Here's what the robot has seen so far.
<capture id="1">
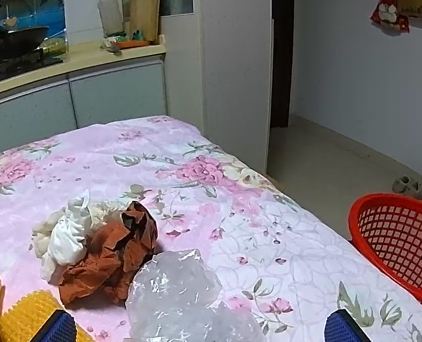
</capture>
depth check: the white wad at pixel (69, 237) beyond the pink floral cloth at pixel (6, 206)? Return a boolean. false
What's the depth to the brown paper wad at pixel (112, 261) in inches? Maybe 8.0 inches.
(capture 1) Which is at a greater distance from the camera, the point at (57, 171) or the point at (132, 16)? The more distant is the point at (132, 16).
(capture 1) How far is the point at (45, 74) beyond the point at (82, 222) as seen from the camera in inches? 29.9 inches.
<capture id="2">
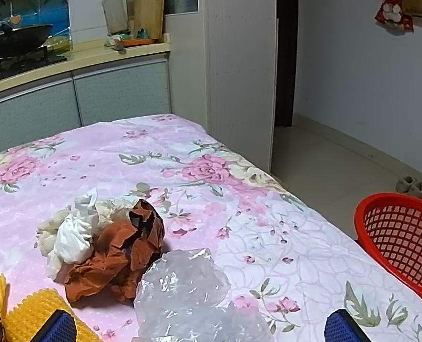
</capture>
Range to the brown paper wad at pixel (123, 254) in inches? 8.1 inches or so.
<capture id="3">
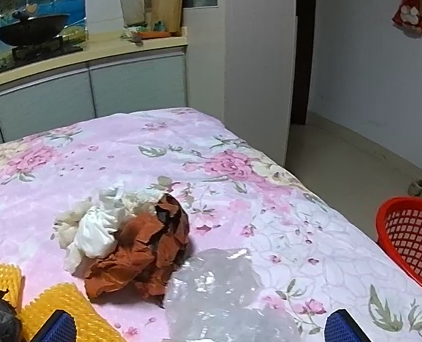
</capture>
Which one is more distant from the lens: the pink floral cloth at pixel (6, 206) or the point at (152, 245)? the pink floral cloth at pixel (6, 206)
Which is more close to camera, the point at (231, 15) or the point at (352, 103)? The point at (231, 15), by the look of it.
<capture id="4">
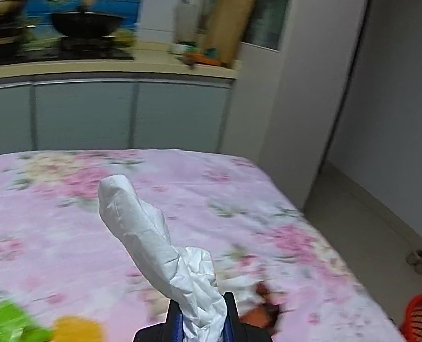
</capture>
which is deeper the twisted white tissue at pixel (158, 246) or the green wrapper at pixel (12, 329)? The green wrapper lies farther out.
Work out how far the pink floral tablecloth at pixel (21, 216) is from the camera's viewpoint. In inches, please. Estimated at 13.1 inches.
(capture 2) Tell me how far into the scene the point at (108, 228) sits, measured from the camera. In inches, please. Approximately 8.7 inches.
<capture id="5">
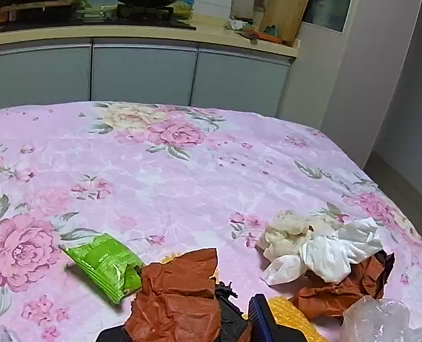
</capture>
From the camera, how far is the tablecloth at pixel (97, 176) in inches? 12.7 inches, roughly.
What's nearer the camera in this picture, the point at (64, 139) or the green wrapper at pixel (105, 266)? The green wrapper at pixel (105, 266) is closer to the camera.
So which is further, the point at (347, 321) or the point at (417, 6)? The farther one is the point at (417, 6).
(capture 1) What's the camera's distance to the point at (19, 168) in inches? Roughly 16.7 inches.
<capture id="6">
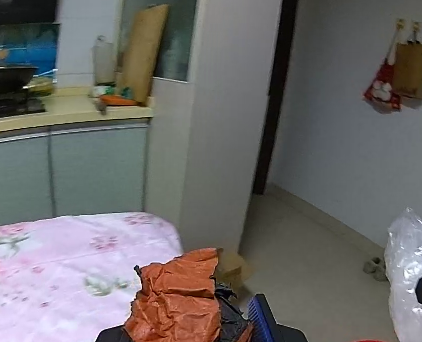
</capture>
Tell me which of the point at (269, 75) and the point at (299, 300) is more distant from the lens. The point at (299, 300) is the more distant one.
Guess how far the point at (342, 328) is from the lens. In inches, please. It's about 47.3 inches away.
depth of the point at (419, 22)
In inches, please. The camera is 56.7 inches from the point at (419, 22).
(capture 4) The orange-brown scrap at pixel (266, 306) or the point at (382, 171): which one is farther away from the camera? The point at (382, 171), it's more distant.
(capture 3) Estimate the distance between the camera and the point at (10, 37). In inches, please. About 38.2 inches.
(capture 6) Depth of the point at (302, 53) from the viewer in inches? Roughly 87.1 inches from the viewpoint.
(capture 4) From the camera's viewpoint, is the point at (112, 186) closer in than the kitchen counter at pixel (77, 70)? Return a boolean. true
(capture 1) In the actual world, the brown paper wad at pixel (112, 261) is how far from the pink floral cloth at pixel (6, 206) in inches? Roughly 9.2 inches.
